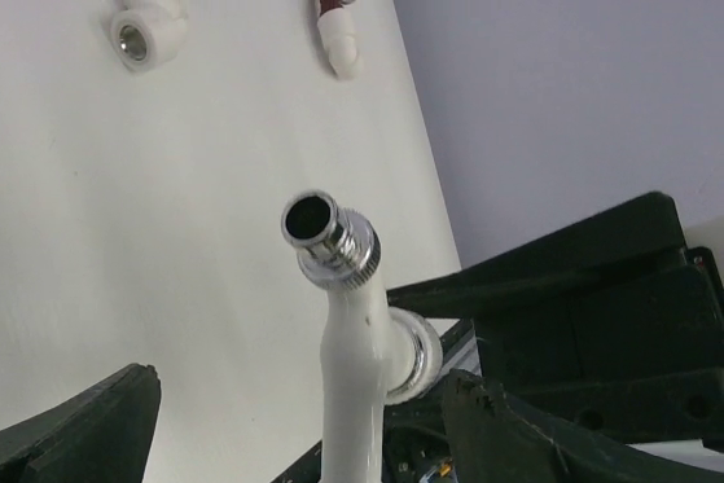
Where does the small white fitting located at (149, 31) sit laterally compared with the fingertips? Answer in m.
In the left-right direction, the small white fitting located at (149, 31) is displaced from the claw by 0.099 m to the left.
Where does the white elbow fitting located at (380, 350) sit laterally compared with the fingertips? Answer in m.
In the left-right direction, the white elbow fitting located at (380, 350) is displaced from the claw by 0.023 m to the right.
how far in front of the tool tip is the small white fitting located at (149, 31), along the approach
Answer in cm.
The remaining forward travel before the fingers are even with the small white fitting located at (149, 31) is 27.0 cm.
